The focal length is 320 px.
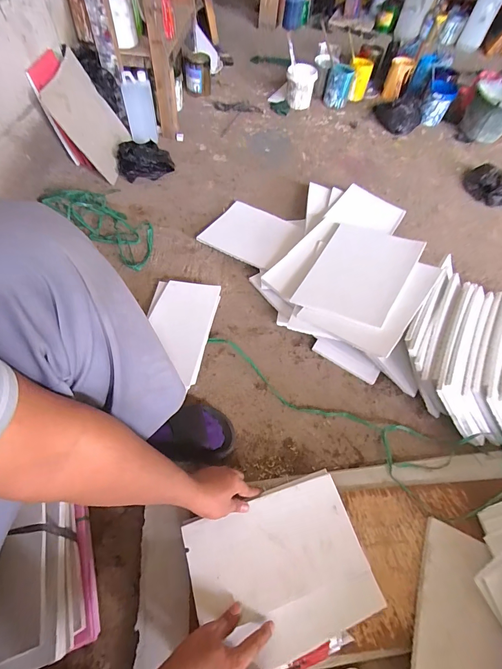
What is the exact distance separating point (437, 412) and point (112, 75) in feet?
4.40

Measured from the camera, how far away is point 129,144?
1027 millimetres

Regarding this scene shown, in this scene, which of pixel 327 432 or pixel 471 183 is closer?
pixel 327 432

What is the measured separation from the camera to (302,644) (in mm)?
504

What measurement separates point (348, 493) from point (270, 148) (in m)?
1.13

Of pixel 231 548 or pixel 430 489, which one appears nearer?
pixel 231 548

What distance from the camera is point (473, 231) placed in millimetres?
1034

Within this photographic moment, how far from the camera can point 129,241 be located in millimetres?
901

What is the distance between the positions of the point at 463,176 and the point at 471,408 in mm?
943

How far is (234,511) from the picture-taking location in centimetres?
56.2

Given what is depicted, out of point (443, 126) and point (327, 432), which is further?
point (443, 126)

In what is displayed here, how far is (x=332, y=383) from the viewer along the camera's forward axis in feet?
2.49

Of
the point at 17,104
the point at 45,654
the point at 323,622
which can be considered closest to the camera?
the point at 45,654

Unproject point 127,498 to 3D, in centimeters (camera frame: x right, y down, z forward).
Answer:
(-15.2, 20.0, 39.4)

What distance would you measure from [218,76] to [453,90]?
100.5 cm

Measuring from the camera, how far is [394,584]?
55.5 cm

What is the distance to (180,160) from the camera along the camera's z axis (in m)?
1.13

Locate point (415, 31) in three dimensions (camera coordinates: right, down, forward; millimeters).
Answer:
(867, -1604, 1655)

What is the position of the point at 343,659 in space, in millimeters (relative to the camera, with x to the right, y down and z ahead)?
(144, 506, 518)

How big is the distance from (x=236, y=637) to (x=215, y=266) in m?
0.78

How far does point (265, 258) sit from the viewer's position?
35.06 inches

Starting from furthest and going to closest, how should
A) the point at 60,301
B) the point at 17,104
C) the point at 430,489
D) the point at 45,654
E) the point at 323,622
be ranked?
the point at 17,104 > the point at 430,489 > the point at 323,622 > the point at 45,654 > the point at 60,301

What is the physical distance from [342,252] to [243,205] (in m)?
0.37
